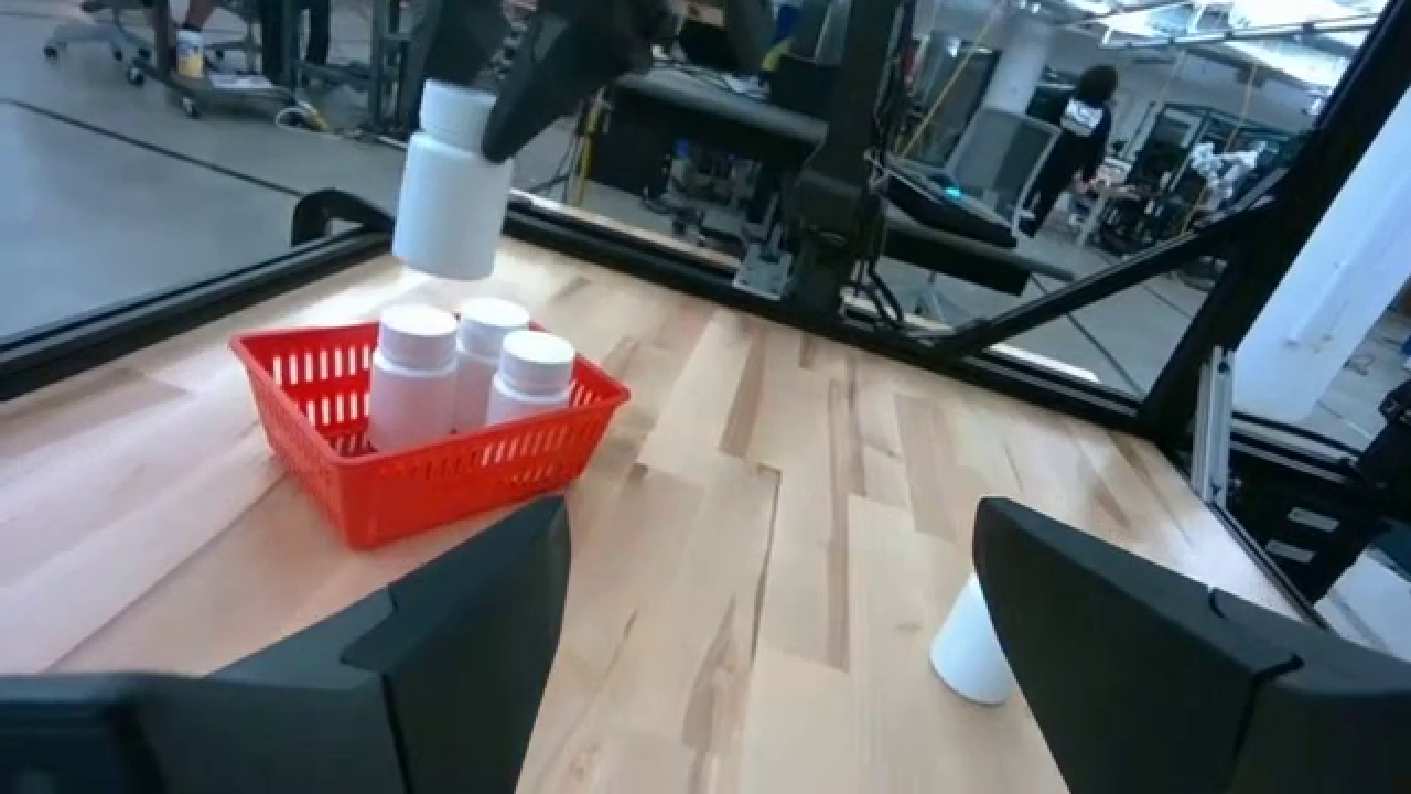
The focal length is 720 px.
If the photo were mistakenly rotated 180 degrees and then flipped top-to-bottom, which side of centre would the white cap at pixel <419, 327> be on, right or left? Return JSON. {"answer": "right"}
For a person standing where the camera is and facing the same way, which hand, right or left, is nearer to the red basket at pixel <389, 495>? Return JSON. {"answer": "left"}
